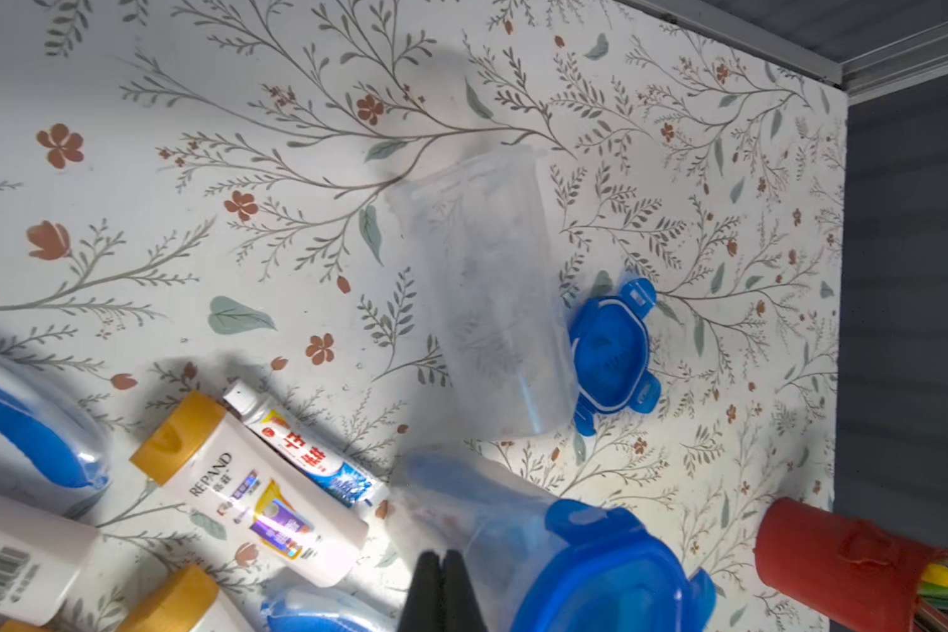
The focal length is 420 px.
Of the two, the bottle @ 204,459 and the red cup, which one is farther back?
The red cup
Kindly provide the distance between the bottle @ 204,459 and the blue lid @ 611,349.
About 287 mm
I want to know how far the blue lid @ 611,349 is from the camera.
About 336 mm
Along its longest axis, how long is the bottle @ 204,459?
About 117 mm
